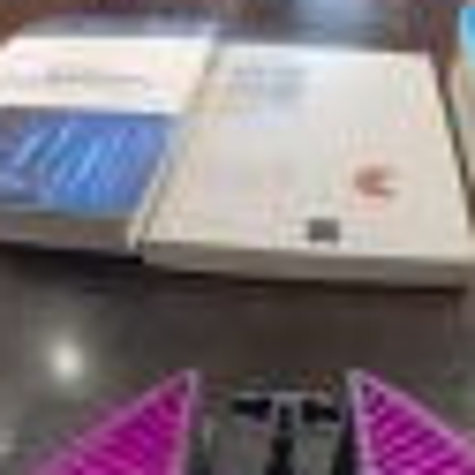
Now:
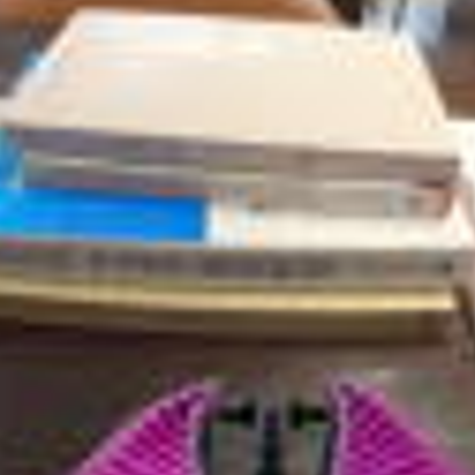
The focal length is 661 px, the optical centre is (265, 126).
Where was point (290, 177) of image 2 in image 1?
out of view
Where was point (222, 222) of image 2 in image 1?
out of view
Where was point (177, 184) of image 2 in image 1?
out of view
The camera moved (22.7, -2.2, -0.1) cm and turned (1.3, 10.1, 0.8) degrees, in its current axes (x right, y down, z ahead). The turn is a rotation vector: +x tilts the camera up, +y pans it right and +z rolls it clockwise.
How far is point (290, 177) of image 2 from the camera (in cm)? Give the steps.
Match in image 1: out of view, so can't triangulate
Depth by eye ≈ 33.2 cm
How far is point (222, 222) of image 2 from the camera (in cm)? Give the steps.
Match in image 1: out of view, so can't triangulate
Depth by eye ≈ 32.4 cm
